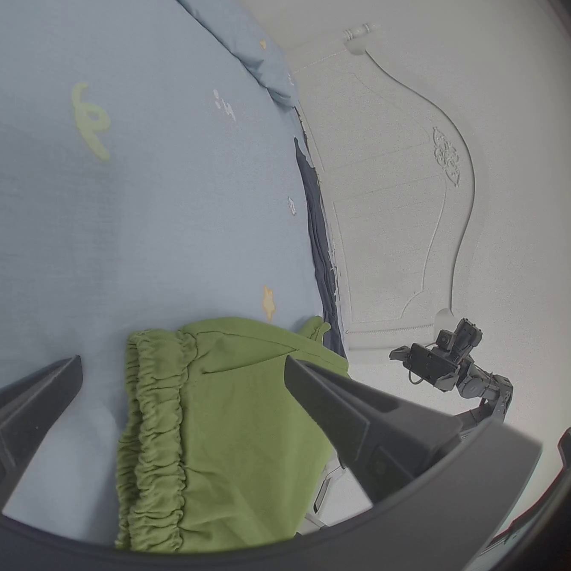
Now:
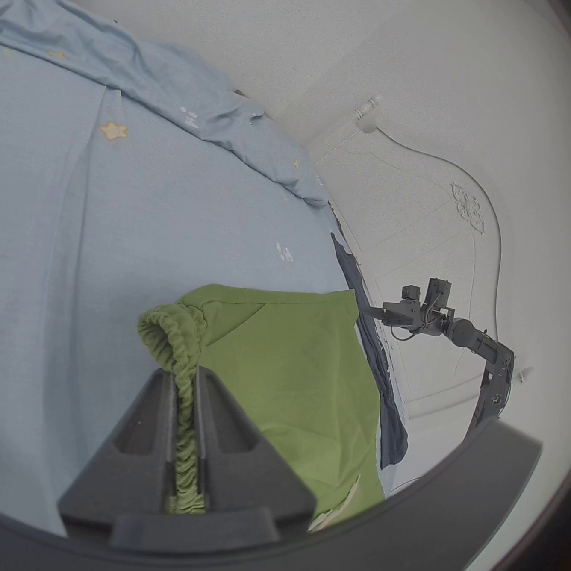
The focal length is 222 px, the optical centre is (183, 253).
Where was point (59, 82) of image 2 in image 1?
out of view
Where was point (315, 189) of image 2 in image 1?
[283, 82]
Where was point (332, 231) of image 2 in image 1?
[296, 137]
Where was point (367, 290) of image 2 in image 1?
[324, 210]
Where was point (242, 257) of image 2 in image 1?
[147, 68]
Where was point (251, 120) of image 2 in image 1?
out of view
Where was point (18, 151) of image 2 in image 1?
out of view
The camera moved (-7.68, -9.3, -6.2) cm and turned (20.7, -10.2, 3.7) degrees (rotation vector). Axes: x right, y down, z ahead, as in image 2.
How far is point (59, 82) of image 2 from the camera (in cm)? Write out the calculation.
Same point in image 1: out of view, so can't triangulate
Depth: about 21.0 cm
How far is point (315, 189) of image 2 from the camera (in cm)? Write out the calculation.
Same point in image 1: (283, 82)
Lens distortion: too large to triangulate
Depth: about 63.8 cm
